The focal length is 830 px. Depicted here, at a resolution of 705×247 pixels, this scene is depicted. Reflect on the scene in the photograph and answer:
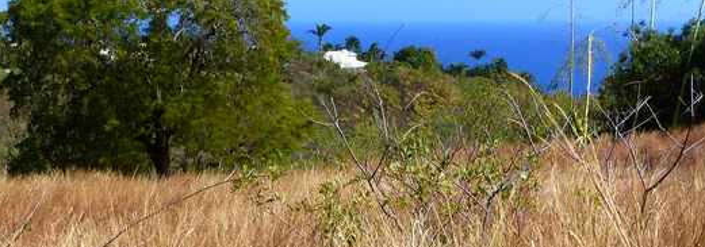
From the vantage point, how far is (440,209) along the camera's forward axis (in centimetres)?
335

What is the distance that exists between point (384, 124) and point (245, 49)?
1270 cm

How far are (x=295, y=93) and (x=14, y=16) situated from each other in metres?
12.4

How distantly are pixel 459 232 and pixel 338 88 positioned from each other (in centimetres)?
2840

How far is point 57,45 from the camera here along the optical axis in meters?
15.3

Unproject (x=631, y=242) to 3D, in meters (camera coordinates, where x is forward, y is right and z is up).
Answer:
(2.09, 0.69, -0.29)

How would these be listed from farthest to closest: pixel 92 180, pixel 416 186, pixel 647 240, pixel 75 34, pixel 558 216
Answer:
pixel 75 34
pixel 92 180
pixel 416 186
pixel 558 216
pixel 647 240

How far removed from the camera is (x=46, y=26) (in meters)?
15.2

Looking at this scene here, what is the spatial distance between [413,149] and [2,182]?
13.3ft

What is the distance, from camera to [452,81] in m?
35.1

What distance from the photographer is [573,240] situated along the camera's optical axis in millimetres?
2438

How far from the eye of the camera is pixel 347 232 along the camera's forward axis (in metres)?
3.07

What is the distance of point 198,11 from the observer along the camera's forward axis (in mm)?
15552

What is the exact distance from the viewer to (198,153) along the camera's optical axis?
1611 centimetres

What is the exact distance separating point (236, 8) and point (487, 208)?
1318cm

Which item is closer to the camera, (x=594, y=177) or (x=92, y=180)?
(x=594, y=177)

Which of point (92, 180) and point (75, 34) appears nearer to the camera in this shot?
point (92, 180)

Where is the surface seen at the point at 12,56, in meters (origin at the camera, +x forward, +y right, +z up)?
(16.32, -6.81, 1.36)

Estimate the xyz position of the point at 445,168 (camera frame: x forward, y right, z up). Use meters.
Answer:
(3.62, 0.40, -0.19)

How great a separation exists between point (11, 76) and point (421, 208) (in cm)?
1475

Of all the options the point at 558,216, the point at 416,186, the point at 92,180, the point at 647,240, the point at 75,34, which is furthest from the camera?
the point at 75,34

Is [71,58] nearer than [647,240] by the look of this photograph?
No

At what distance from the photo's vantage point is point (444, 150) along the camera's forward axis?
12.8ft
